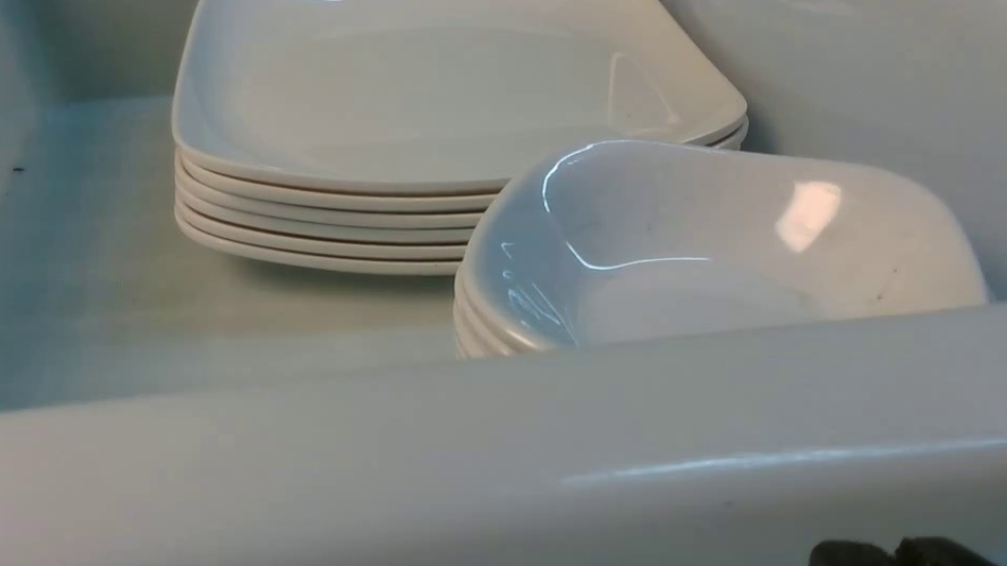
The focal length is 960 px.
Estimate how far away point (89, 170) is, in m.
0.48
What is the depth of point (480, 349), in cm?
22.8
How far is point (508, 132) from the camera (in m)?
0.43
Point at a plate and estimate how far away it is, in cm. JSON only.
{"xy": [395, 85], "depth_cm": 46.3}
